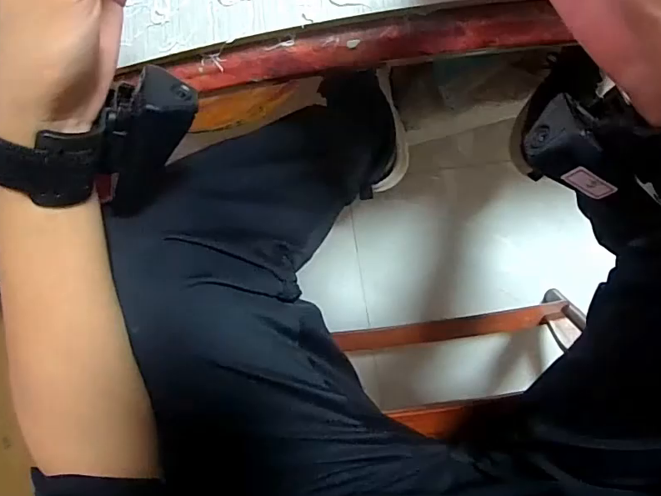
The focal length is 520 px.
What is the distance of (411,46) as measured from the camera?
335mm

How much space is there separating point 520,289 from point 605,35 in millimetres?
840

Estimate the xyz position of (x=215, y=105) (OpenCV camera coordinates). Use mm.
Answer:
(-194, -226, 809)

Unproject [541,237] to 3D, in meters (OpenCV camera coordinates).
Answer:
(0.399, -0.014, 0.924)

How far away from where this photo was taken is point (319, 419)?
1.138ft

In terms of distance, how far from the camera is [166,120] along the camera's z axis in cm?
23.2

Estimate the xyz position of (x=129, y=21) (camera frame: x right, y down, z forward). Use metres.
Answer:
(-0.159, -0.160, 0.339)

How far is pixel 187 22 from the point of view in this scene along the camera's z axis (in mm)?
334

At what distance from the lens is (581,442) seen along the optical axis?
31.0 cm

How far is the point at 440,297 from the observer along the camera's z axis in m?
0.992

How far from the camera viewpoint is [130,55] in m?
0.347

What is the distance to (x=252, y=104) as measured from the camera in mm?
855

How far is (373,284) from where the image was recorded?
3.281ft

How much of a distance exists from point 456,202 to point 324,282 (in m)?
0.292
